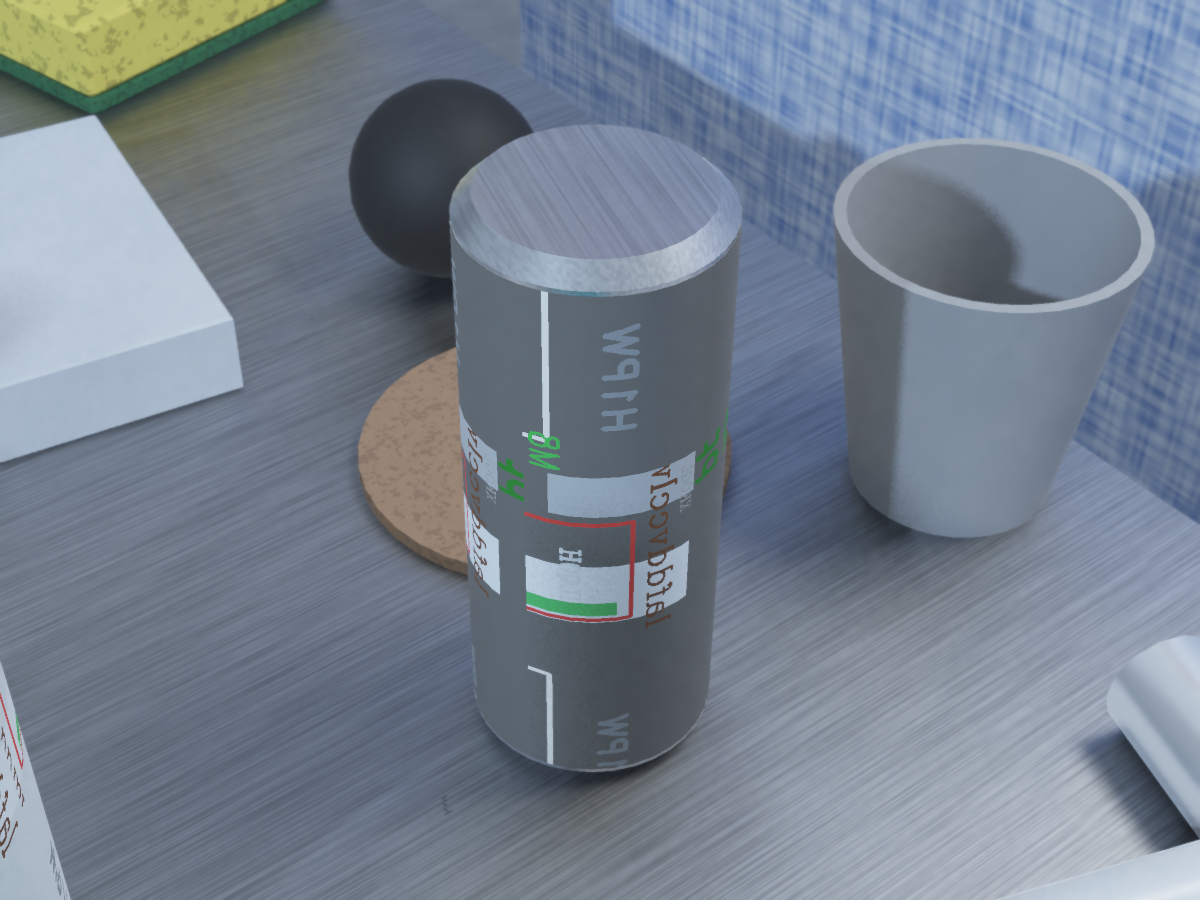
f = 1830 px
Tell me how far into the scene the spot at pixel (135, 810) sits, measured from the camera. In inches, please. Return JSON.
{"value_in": 15.3}

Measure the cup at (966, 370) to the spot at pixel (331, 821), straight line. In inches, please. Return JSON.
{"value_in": 6.8}

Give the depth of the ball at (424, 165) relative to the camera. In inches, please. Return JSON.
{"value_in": 19.7}

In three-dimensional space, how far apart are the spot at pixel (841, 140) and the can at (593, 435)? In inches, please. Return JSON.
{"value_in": 19.3}

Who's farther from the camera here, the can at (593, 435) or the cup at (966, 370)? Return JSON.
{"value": "cup"}

